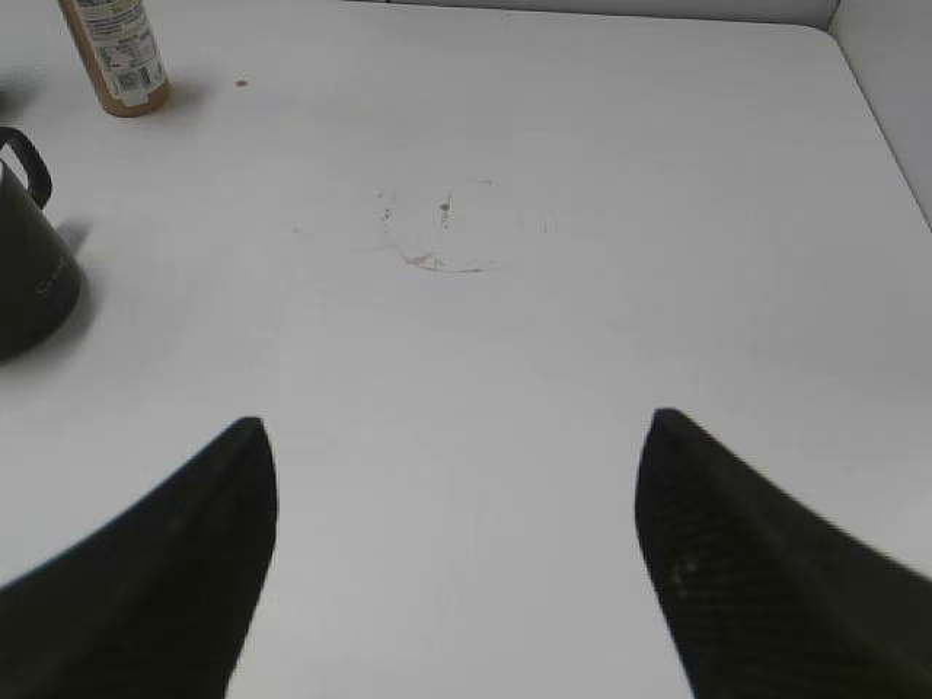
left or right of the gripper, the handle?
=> Left, as far as I can tell.
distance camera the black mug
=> About 37.2 cm.
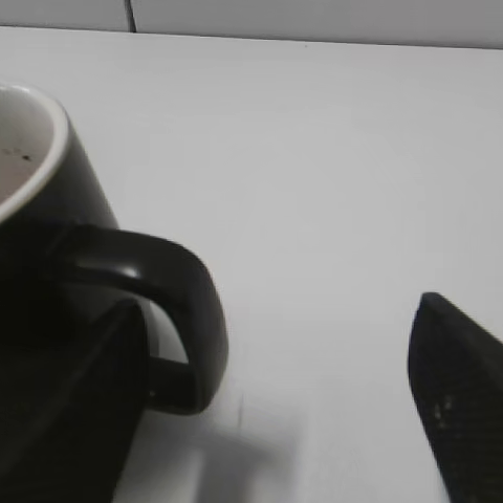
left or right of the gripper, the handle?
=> Left, as far as I can tell.
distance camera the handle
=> About 10.4 cm.
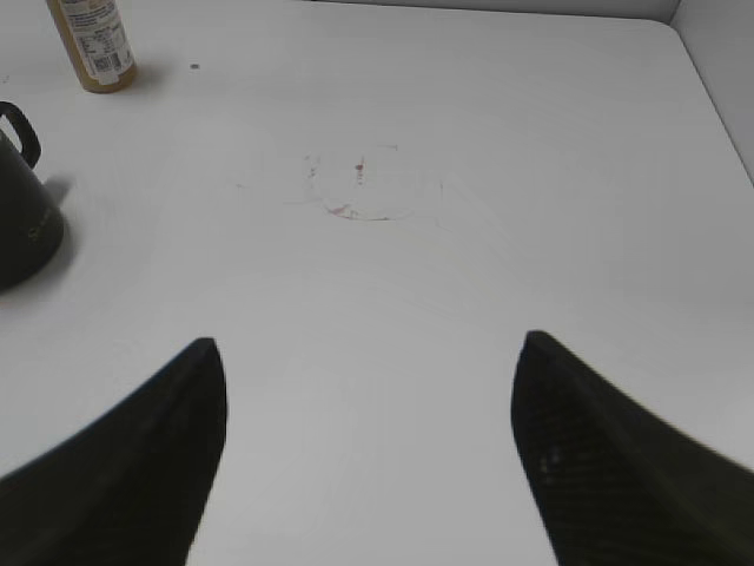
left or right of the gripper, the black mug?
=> Left, as far as I can tell.
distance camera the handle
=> About 42.8 cm.
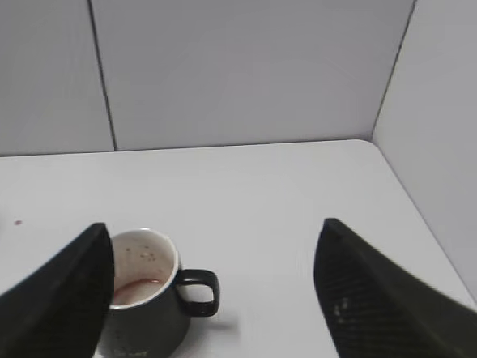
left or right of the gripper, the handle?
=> Left, as far as I can tell.
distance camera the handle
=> About 32.7 cm.
